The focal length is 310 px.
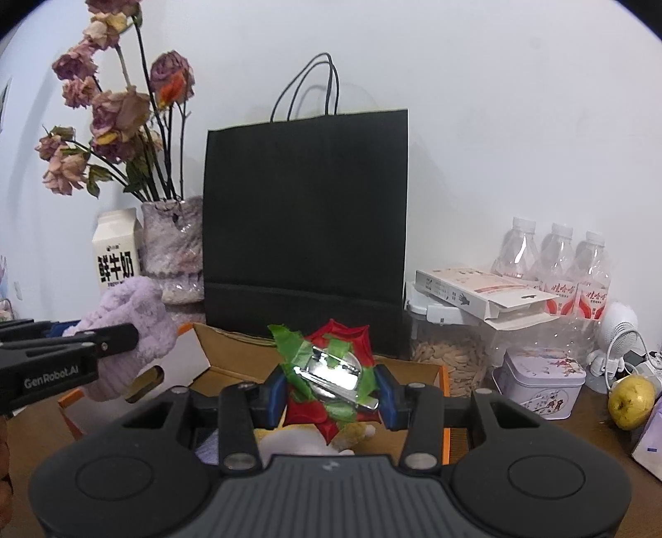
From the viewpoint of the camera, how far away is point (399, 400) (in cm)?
9.9

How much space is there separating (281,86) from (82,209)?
23.59 inches

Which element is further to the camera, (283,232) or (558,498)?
(283,232)

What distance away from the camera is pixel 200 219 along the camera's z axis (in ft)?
1.23

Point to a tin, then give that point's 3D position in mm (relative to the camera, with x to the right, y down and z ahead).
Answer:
(542, 381), at (235, 92, 277)

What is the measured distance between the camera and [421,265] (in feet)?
1.36

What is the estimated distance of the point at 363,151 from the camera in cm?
27.9

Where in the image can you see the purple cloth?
(156,328)

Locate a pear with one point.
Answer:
(631, 402)

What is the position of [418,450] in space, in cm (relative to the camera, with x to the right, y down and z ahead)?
(1.9, 3.4, 6.1)

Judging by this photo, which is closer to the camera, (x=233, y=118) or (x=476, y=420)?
(x=476, y=420)

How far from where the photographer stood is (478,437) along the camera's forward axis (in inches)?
2.71

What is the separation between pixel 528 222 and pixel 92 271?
35.96 inches

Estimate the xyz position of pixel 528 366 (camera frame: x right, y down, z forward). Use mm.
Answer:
(230, 79, 302)

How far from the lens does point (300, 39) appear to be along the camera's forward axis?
1.138 ft

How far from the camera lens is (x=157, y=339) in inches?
8.01

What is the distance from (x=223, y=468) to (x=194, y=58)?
2.040 feet

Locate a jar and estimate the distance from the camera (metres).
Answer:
[447, 356], 0.331 metres

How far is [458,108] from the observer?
332 millimetres

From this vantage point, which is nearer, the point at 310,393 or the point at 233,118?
the point at 310,393

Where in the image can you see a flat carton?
(484,294)

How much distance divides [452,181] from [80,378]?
43.2 cm
